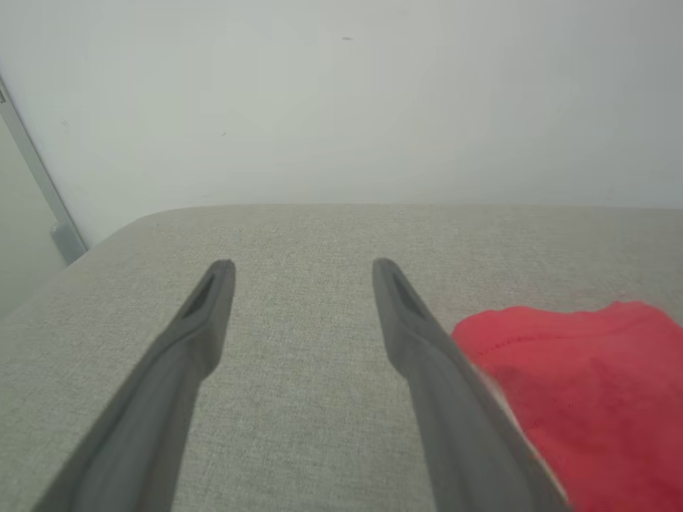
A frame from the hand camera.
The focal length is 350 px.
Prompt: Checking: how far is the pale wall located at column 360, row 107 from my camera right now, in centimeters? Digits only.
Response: 49.8

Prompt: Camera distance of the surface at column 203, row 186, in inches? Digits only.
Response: 24.1

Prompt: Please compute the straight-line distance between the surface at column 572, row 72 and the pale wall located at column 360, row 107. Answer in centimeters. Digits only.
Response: 26.9

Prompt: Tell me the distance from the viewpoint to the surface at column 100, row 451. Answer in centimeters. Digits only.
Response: 5.3

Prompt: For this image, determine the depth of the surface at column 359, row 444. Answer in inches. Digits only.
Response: 6.8

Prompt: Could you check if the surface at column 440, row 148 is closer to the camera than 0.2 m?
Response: No.

